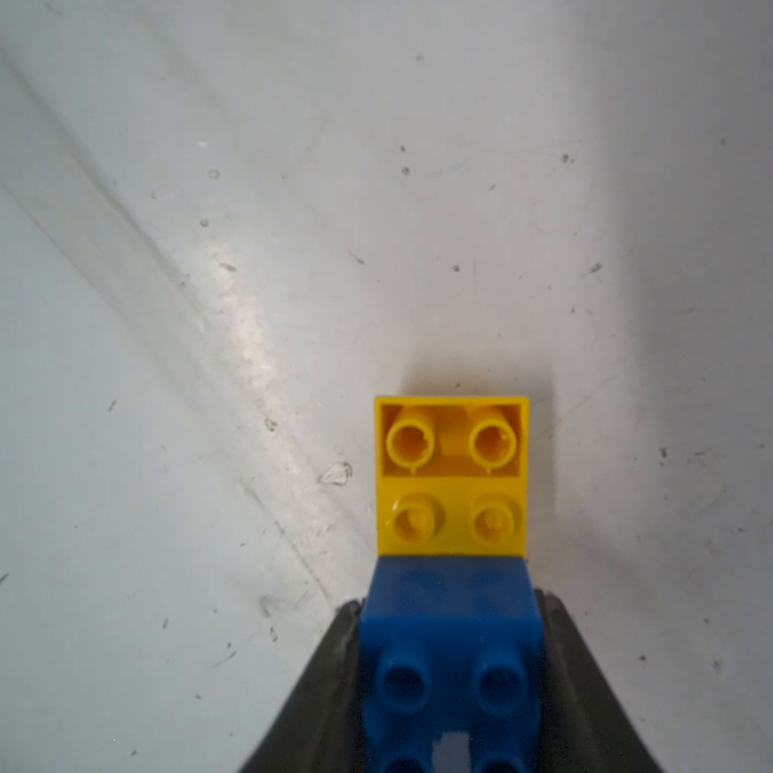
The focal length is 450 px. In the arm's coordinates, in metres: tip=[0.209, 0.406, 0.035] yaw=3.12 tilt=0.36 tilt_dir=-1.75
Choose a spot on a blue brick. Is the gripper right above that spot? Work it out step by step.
Blue brick: pixel (450, 670)
Going straight down, the gripper lands at: (449, 627)
Offset right in the picture ~ -0.001 m
Offset up in the picture ~ 0.006 m (measured in the arm's xy plane; from this camera angle, the point appears below the landing spot)
Picture right, in the arm's axes = (cos(yaw), sin(yaw)) = (cos(3.12), sin(3.12)) = (-1.000, 0.022)
Picture up, in the arm's axes = (-sin(yaw), cos(yaw)) = (-0.022, -1.000)
Move = offset right * picture right + offset up * picture up = -0.001 * (-1.000, 0.022) + 0.006 * (-0.022, -1.000) = (0.001, -0.006) m
New position = tip + move = (0.209, 0.406) + (0.001, -0.006) = (0.210, 0.400) m
Length of the move = sqrt(0.001**2 + (-0.006)**2) = 0.006 m
Lined up (within 0.02 m)? 0.006 < 0.02, so yes
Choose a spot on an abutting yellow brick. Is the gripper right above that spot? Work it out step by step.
Abutting yellow brick: pixel (453, 476)
Going straight down, the gripper lands at: (449, 627)
Offset right in the picture ~ 0.000 m
Offset up in the picture ~ 0.031 m
Picture right, in the arm's axes = (cos(yaw), sin(yaw)) = (cos(3.12), sin(3.12)) = (-1.000, 0.022)
Picture up, in the arm's axes = (-sin(yaw), cos(yaw)) = (-0.022, -1.000)
Move = offset right * picture right + offset up * picture up = 0.000 * (-1.000, 0.022) + 0.031 * (-0.022, -1.000) = (-0.001, -0.031) m
New position = tip + move = (0.209, 0.406) + (-0.001, -0.031) = (0.208, 0.375) m
Length of the move = sqrt((-0.001)**2 + (-0.031)**2) = 0.031 m
Lined up (within 0.02 m)? 0.031 >= 0.02, so no
